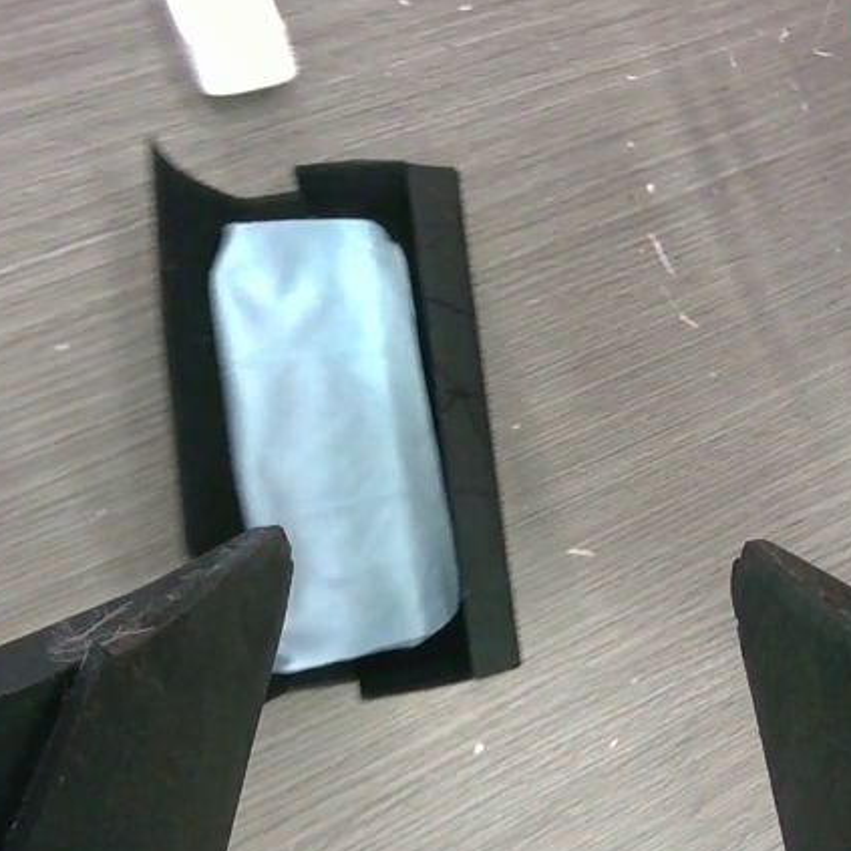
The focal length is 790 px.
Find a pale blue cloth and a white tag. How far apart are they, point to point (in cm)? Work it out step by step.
Pale blue cloth: pixel (334, 455), depth ~ 24.9 cm
White tag: pixel (228, 23), depth ~ 23.4 cm
Offset in the image plane ~ 13.3 cm
Depth offset = 24.9 - 23.4 = 1.5 cm
Straight-line distance = sqrt(offset in the image plane**2 + depth offset**2) = sqrt(13.3**2 + 1.5**2) = 13.4 cm
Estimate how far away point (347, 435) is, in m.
0.251
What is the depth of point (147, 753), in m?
0.094
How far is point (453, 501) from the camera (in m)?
0.240
